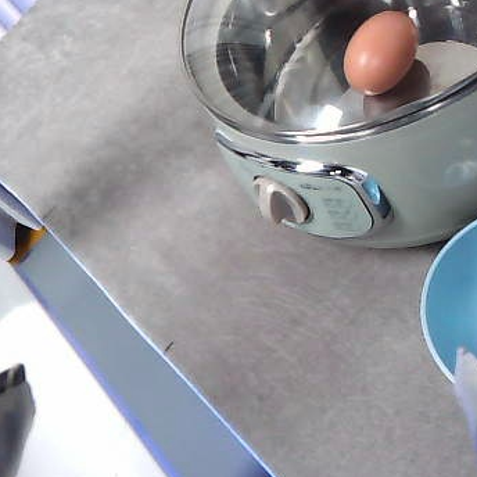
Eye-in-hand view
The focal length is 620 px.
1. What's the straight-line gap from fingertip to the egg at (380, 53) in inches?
12.4 inches
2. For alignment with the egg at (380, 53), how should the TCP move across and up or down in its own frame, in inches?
right 3.2 inches, up 2.0 inches
